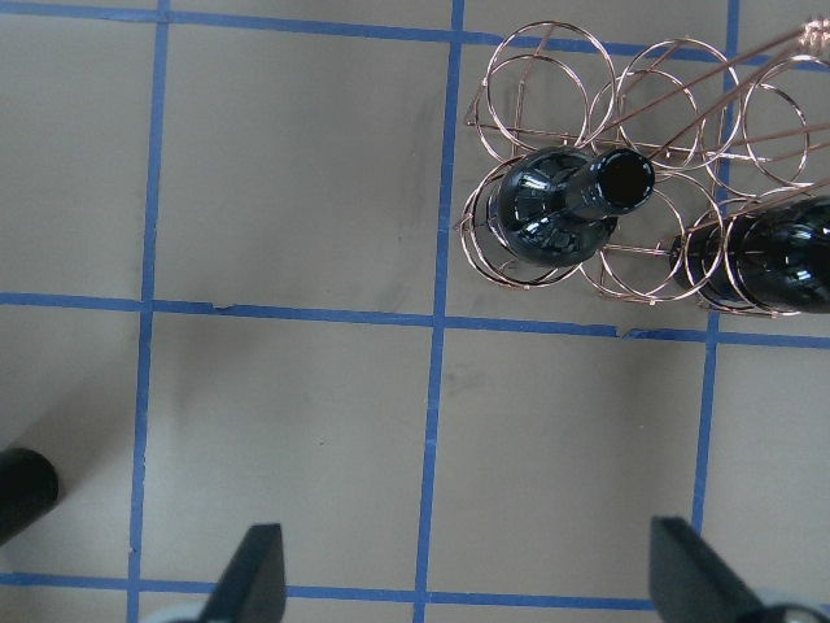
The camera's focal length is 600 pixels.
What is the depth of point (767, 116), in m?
0.515
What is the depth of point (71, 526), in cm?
51.0
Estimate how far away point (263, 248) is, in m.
0.503
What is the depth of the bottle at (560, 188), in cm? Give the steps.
Real size ~ 6.6 cm
Edges: (527, 157), (610, 235)
Size in pixels = sqrt((610 - 527)**2 + (235 - 157)**2) = 114 px
Depth = focal length * real size / size in pixels = 600 * 6.6 / 114 = 34.7 cm
